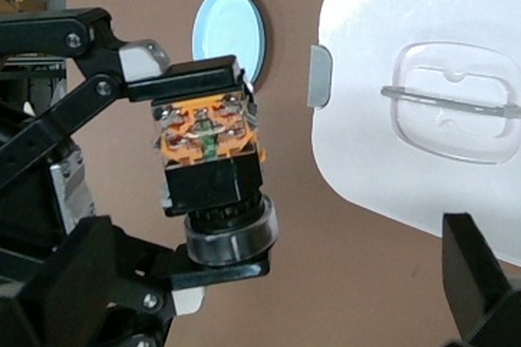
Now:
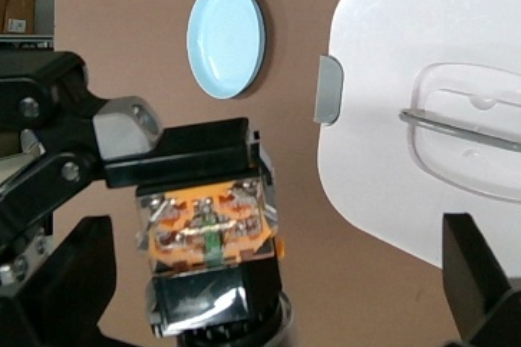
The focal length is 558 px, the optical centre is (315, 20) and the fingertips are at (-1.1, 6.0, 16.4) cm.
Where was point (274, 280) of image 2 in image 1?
[257, 174]
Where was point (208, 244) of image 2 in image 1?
[205, 144]
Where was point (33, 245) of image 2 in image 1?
[74, 156]
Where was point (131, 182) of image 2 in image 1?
[147, 97]
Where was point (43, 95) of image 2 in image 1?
[83, 32]
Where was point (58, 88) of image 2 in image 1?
[93, 29]
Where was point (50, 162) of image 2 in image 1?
[89, 82]
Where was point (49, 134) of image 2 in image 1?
[87, 63]
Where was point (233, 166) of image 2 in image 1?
[223, 83]
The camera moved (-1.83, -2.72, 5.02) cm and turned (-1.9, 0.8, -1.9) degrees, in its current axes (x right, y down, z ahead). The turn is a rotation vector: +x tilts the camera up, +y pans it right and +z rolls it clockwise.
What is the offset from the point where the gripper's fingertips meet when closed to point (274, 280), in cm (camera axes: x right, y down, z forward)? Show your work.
Same point in image 1: (257, 174)
Lens distortion: small
Without the rotation = (257, 174) rotated by (1.9, -0.8, 1.9) degrees = (245, 152)
Parallax in y = 152 - 280 = -128 px
Pixels from centre = 152 - 20 = 132 px
Depth = (focal length · move down - pixels from centre · move ahead) / parallax = (558 · (-2.72) - 132 · 5.02) / (-128) = (-1517.76 - 662.64) / (-128) = -2180.4 / (-128) = 17.0 cm
Right of the camera = (x - centre x) · depth / focal length = (274 - 315) · 17.0 / 558 = -1.2 cm
Down from the camera = (y - centre y) · depth / focal length = (280 - 20) · 17.0 / 558 = 7.9 cm
Offset = (right, down, depth) - fingertips = (-1.2, 7.9, 17.0) - (-1.1, 6.0, 16.4) = (-0.1, 1.9, 0.6) cm
If I closed now, would that point be between the fingertips? no
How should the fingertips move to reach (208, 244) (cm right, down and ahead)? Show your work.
Same point in image 1: (205, 144)
Lens distortion: small
Without the rotation = (205, 144) rotated by (1.9, -0.8, 1.9) degrees = (194, 121)
Parallax in y = 121 - 244 = -123 px
Pixels from centre = 121 - 20 = 101 px
Depth = (focal length · move down - pixels from centre · move ahead) / parallax = (558 · (-2.72) - 101 · 5.02) / (-123) = (-1517.76 - 507.02) / (-123) = -2024.78 / (-123) = 16.5 cm
Right of the camera = (x - centre x) · depth / focal length = (208 - 315) · 16.5 / 558 = -3.2 cm
Down from the camera = (y - centre y) · depth / focal length = (244 - 20) · 16.5 / 558 = 6.6 cm
Offset = (right, down, depth) - fingertips = (-3.2, 6.6, 16.5) - (-1.1, 6.0, 16.4) = (-2.1, 0.6, 0.1) cm
If I closed now, would that point be between the fingertips? maybe
